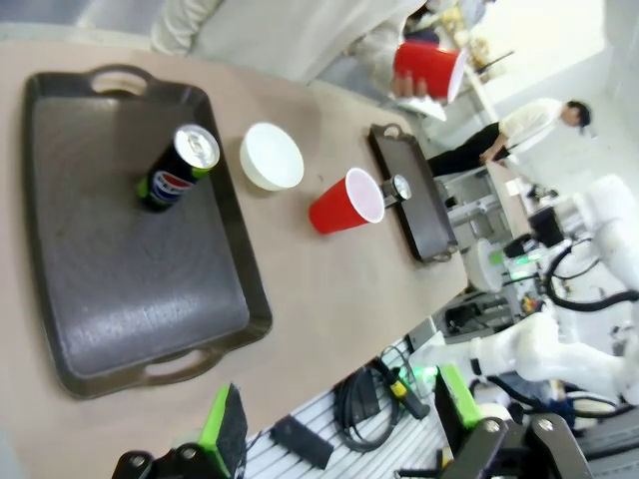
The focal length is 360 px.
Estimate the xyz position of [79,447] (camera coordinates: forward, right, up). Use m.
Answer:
(0.271, -0.234, -0.202)

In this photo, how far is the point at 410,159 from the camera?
106.9cm

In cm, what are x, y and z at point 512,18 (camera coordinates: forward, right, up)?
(307.1, 227.3, 259.4)

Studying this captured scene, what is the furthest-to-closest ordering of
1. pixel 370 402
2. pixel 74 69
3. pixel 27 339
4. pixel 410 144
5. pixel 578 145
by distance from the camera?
pixel 578 145, pixel 410 144, pixel 370 402, pixel 74 69, pixel 27 339

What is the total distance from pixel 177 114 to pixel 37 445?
48.4 centimetres

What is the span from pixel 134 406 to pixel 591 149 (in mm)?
4527

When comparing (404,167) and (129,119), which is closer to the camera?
(129,119)

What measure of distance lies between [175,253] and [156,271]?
3.7 centimetres

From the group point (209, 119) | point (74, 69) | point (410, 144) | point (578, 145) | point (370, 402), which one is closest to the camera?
point (74, 69)

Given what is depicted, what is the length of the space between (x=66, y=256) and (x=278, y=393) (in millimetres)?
339

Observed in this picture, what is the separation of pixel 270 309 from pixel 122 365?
0.215m

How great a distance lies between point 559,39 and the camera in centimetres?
278.7

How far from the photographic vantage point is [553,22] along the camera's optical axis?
2.780 meters

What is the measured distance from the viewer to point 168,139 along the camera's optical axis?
0.483m

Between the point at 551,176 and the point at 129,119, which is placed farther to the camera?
the point at 551,176

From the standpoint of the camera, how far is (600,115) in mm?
2983

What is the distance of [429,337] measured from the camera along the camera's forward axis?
1.048 meters

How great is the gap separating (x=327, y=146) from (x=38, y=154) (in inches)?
25.21

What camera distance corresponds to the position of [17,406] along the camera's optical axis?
237mm

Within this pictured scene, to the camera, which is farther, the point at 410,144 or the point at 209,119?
the point at 410,144

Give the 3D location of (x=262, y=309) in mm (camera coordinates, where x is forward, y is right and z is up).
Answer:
(492, -69, -86)

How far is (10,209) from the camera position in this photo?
0.950ft

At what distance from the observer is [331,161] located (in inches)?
32.77
